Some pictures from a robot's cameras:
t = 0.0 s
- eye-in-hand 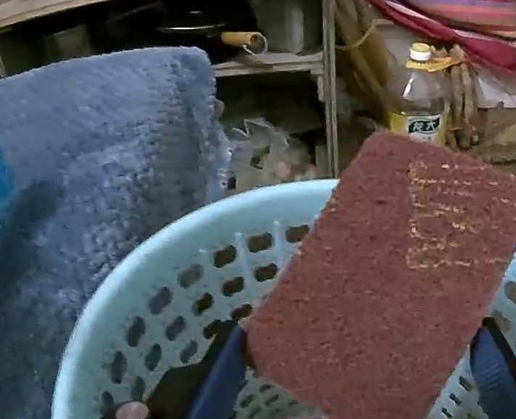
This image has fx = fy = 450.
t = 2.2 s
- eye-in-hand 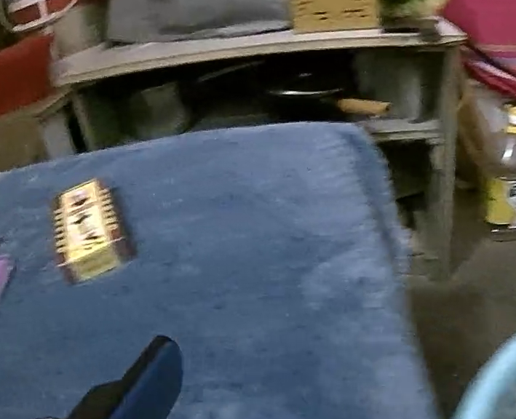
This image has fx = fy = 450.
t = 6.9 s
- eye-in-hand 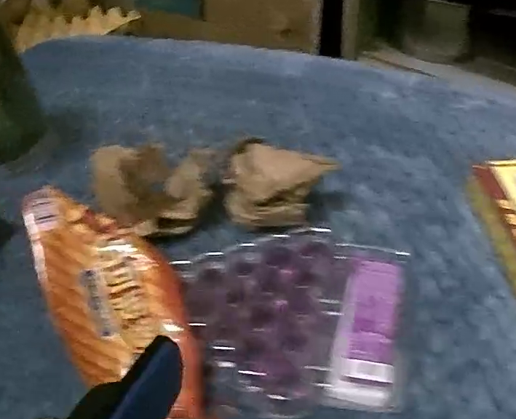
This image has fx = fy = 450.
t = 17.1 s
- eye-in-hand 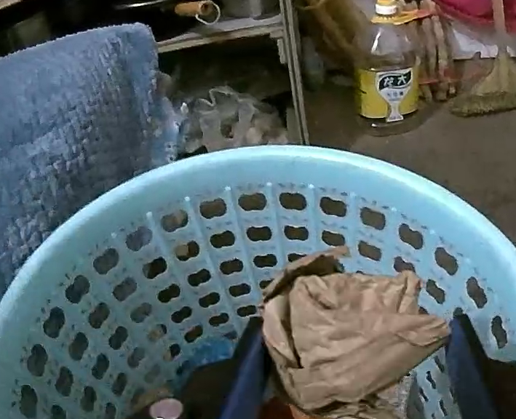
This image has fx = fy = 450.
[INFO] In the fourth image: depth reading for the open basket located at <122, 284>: 25.6 centimeters
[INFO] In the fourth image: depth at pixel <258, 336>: 11.1 centimeters
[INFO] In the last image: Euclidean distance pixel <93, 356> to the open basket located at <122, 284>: 4.7 centimeters
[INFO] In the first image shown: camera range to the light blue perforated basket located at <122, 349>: 21.3 centimeters
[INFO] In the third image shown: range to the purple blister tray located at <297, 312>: 18.9 centimeters
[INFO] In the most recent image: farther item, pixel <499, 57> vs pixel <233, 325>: Pixel <499, 57>
